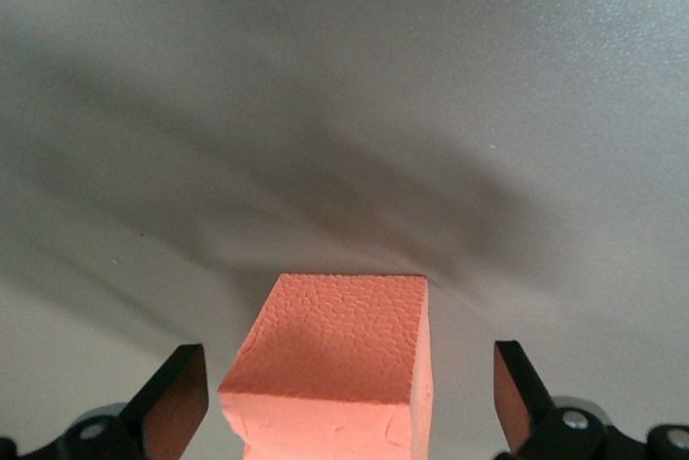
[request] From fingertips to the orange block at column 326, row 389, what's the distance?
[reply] 3 cm in a straight line.
